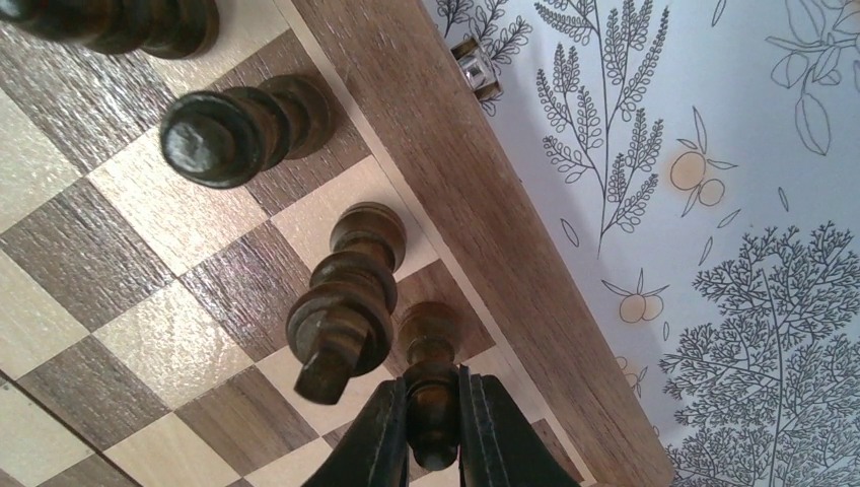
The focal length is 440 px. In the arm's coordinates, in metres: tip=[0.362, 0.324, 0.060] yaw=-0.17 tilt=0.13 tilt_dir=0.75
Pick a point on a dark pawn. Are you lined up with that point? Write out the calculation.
Dark pawn: at (240, 129)
Going straight down, the gripper lands at: (434, 340)
Error right in the picture ~ -0.026 m
Error up in the picture ~ 0.061 m
Picture right, in the arm's axes = (cos(yaw), sin(yaw)) = (cos(-0.17), sin(-0.17)) = (0.986, -0.169)
Picture up, in the arm's axes = (-sin(yaw), cos(yaw)) = (0.169, 0.986)
Move = error right * picture right + error up * picture up = -0.026 * (0.986, -0.169) + 0.061 * (0.169, 0.986) = (-0.015, 0.065) m
New position = tip + move = (0.362, 0.324) + (-0.015, 0.065) = (0.347, 0.389) m
Length of the move = sqrt((-0.015)**2 + 0.065**2) = 0.067 m
Lined up (within 0.02 m)? 0.067 >= 0.02, so no
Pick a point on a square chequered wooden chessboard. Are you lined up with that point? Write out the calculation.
Square chequered wooden chessboard: at (156, 264)
Going straight down, the gripper lands at: (434, 340)
Error right in the picture ~ -0.069 m
Error up in the picture ~ 0.026 m
Picture right, in the arm's axes = (cos(yaw), sin(yaw)) = (cos(-0.17), sin(-0.17)) = (0.986, -0.169)
Picture up, in the arm's axes = (-sin(yaw), cos(yaw)) = (0.169, 0.986)
Move = error right * picture right + error up * picture up = -0.069 * (0.986, -0.169) + 0.026 * (0.169, 0.986) = (-0.064, 0.037) m
New position = tip + move = (0.362, 0.324) + (-0.064, 0.037) = (0.298, 0.361) m
Length of the move = sqrt((-0.064)**2 + 0.037**2) = 0.074 m
Lined up (within 0.02 m)? 0.074 >= 0.02, so no
